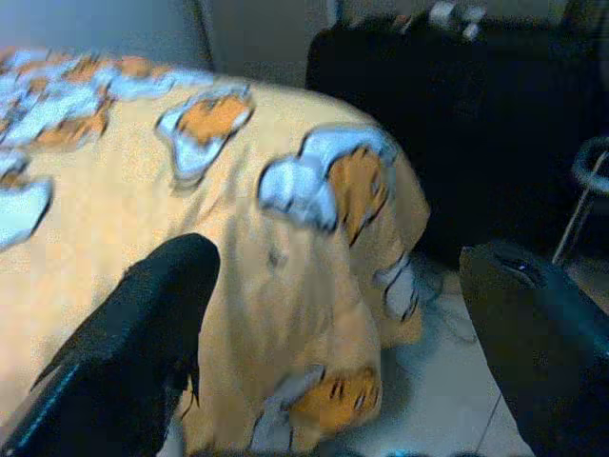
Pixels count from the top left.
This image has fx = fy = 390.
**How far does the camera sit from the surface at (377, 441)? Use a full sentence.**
Along the camera's viewing axis, the surface at (377, 441) is 77.2 cm out.

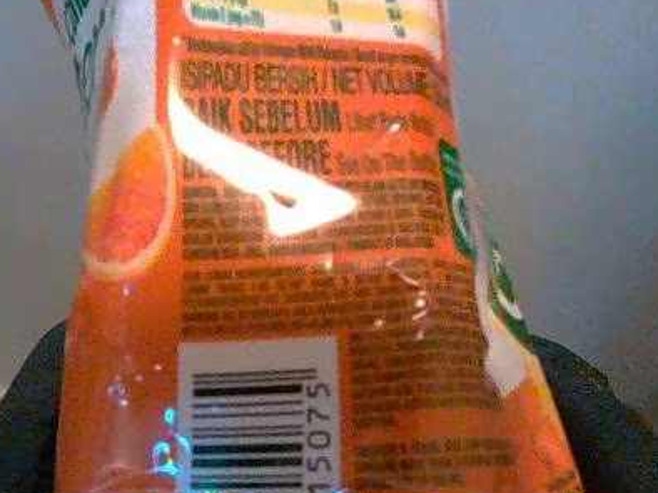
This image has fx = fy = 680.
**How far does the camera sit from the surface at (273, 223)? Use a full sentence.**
Along the camera's viewing axis, the surface at (273, 223) is 6.1 cm out.

